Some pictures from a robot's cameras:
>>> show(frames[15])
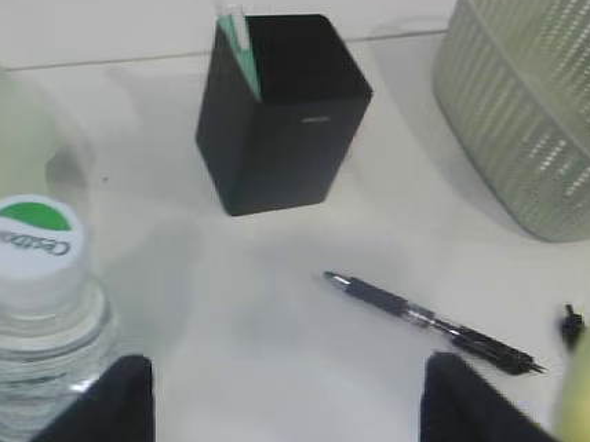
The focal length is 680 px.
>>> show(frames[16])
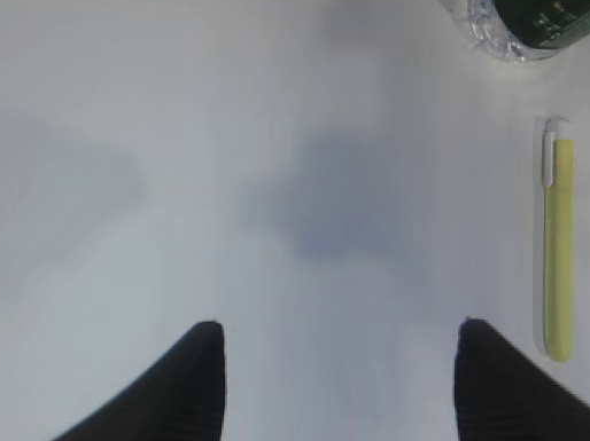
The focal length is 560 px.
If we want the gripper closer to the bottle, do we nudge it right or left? right
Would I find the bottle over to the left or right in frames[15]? left
